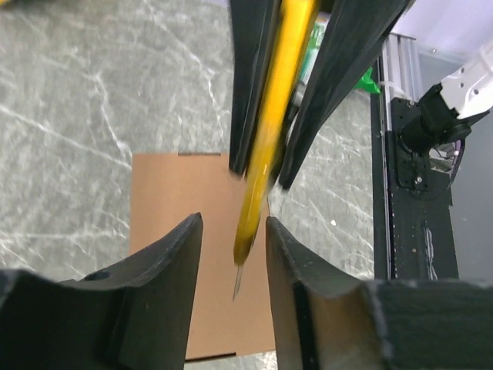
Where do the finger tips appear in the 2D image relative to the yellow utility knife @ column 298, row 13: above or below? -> Below.
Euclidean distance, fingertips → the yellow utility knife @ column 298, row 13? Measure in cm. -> Roughly 9.5 centimetres.
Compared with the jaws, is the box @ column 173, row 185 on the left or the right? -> Left.
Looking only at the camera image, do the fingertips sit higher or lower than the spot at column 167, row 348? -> Higher.
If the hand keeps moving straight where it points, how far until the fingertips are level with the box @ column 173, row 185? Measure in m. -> Roughly 0.175 metres.
